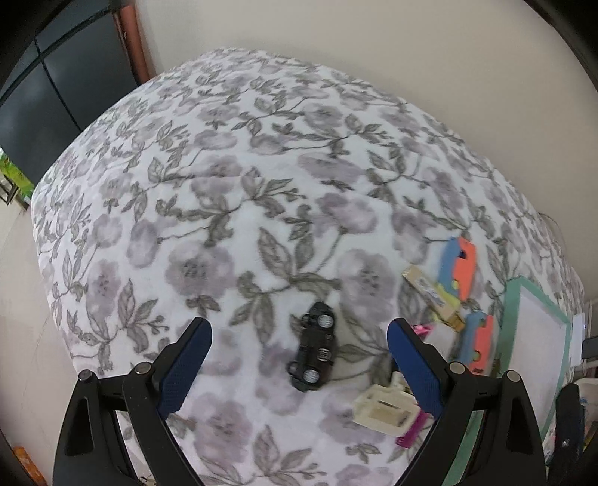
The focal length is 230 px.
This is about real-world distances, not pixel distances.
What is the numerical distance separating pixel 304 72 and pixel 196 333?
0.51 metres

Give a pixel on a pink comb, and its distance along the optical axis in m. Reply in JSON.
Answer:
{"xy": [411, 433], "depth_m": 0.152}

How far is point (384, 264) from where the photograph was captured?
222 millimetres

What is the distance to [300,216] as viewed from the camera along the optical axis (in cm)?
23.6

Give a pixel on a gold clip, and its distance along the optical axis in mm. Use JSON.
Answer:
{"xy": [429, 292], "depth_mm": 189}

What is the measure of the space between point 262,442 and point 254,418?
0.085 ft

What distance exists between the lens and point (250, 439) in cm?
15.5

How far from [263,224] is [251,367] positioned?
0.14m

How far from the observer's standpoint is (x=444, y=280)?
8.03 inches

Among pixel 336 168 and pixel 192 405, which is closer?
pixel 192 405

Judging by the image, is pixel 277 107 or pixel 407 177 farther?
pixel 277 107

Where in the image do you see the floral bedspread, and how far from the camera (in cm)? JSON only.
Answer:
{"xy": [224, 186], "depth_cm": 24.7}

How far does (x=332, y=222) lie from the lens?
236 millimetres

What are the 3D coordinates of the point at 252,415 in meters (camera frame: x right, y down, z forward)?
(-0.040, 0.140, 0.165)

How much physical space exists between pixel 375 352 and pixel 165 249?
0.772 feet

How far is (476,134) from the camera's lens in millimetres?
307

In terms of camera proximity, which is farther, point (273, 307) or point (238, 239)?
point (238, 239)

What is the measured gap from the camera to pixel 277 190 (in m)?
0.24

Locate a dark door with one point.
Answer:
(49, 86)

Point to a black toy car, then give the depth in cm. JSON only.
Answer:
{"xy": [313, 351], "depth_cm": 16.3}

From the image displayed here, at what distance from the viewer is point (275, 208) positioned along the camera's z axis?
238 mm

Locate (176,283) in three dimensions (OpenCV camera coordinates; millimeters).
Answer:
(-120, 27, 204)
